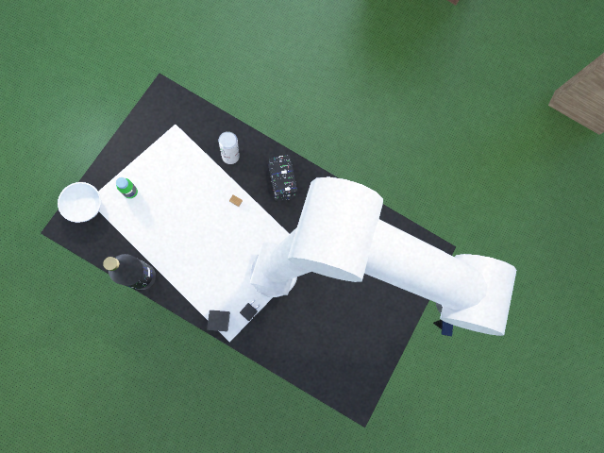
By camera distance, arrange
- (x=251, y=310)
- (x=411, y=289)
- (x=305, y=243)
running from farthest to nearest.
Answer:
1. (x=251, y=310)
2. (x=411, y=289)
3. (x=305, y=243)

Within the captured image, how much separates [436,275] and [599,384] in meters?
1.924

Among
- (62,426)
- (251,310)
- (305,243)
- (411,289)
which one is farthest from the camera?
(62,426)

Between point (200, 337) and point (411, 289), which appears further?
point (200, 337)

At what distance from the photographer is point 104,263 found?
1.051 meters

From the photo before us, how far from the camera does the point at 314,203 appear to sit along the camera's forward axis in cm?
62.3

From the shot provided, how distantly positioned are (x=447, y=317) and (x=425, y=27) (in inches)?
80.12

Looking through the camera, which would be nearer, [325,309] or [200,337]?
[325,309]

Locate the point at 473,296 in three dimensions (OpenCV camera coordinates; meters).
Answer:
(0.277, 0.114, 0.758)

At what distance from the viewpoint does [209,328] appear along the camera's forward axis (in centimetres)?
128.0

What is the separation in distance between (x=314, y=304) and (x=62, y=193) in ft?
2.577

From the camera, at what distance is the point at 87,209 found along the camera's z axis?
1.364m

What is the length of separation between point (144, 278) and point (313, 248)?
0.777 metres

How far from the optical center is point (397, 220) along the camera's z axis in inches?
57.17

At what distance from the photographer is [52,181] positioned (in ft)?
6.802

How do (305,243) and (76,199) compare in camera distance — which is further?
(76,199)

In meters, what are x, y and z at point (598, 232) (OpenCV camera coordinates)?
(1.435, 0.030, 2.268)

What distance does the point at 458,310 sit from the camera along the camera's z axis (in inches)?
30.79

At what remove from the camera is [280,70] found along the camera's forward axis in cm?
228.6

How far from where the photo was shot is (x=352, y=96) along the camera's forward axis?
7.523 feet

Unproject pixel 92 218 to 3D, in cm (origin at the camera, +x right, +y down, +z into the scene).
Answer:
(-59.7, -2.3, 133.4)

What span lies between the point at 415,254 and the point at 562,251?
6.194 feet

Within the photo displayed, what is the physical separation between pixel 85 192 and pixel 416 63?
172.4 cm
